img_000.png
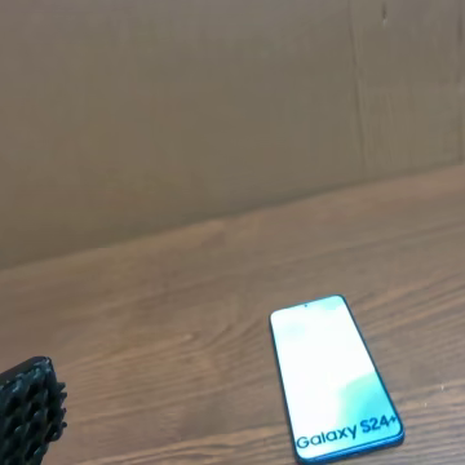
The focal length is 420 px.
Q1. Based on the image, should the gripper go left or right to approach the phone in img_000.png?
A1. right

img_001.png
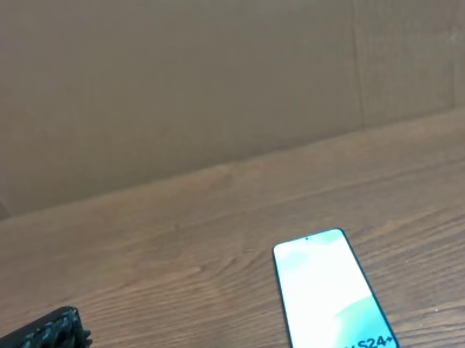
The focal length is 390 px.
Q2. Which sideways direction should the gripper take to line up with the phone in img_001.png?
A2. right

